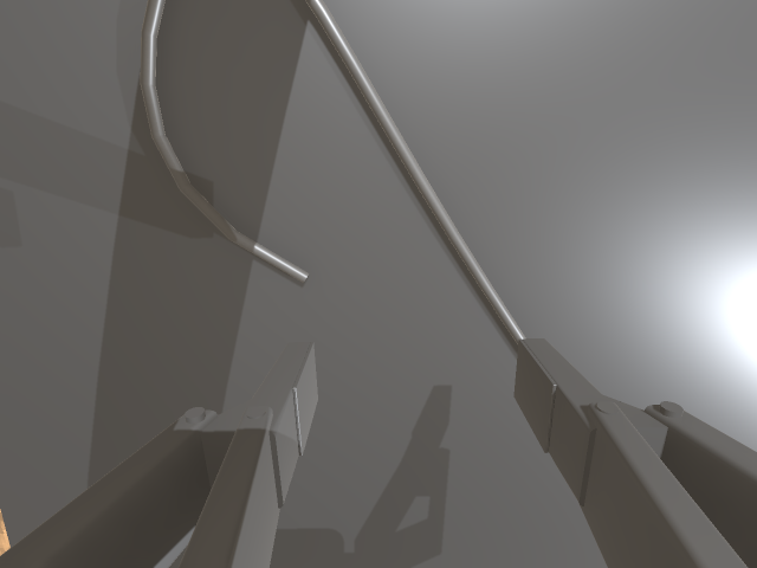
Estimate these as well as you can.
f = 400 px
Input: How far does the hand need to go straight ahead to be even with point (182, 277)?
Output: 2 in
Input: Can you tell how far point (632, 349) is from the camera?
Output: 8 in
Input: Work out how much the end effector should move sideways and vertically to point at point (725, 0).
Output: 5 in to the right and 5 in up
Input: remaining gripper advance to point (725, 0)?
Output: 2 in
